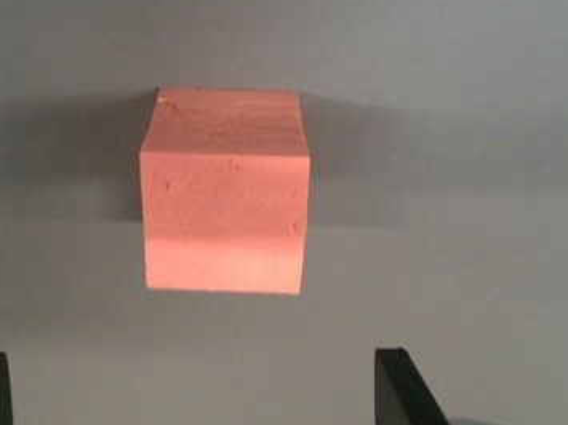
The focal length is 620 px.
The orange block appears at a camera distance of 223 millimeters.
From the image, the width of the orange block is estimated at 60 millimeters.
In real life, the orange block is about 86 millimeters long.
